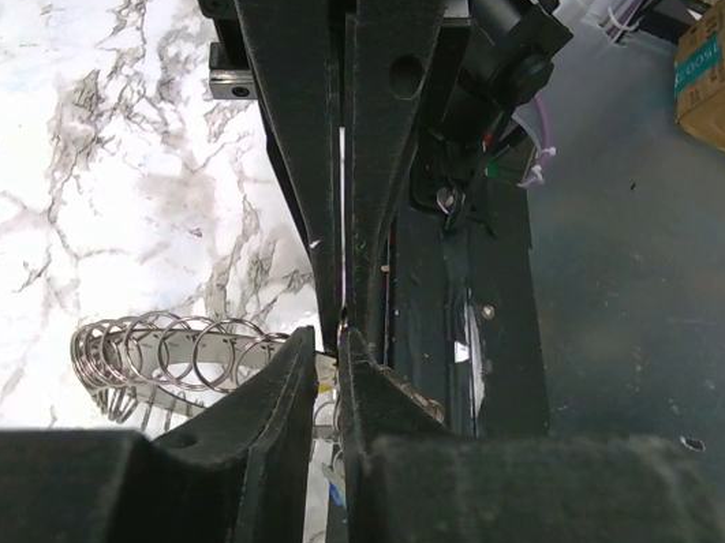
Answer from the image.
Q: I need to know which is nearer the camera, point column 527, row 184 or point column 210, row 435.
A: point column 210, row 435
Q: what is distance of point column 531, row 325 to the camera
A: 422mm
Q: Can you tell if point column 115, row 105 is more than 600mm away from the camera?
A: no
Q: Say the depth of point column 49, row 57.
A: 381mm
Q: the depth at point column 171, row 133?
A: 389mm
Q: What's the camera's distance to point column 101, row 169?
A: 356mm
